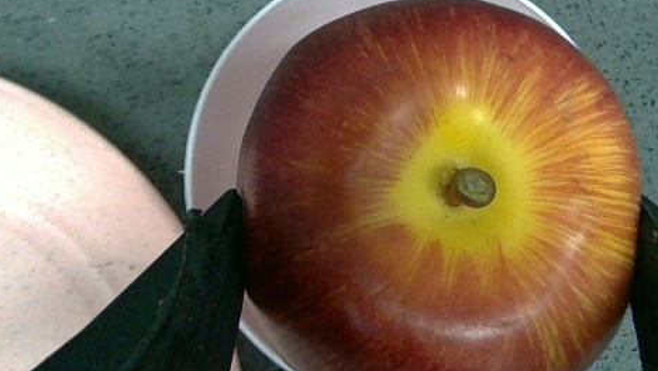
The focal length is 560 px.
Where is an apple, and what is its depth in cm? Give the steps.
Pixel: (438, 174)
Opposite edges: (245, 214), (637, 214)
Span in pixels = 637 − 245 = 392 px
Physical span ≈ 6.4 cm
Distance = focal length × physical span / span in pixels = 560 × 6.4 / 392 = 9.1 cm
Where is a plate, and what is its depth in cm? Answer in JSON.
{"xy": [44, 219], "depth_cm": 16.4}
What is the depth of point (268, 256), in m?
0.088
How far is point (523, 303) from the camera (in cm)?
8.2
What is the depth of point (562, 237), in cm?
8.5
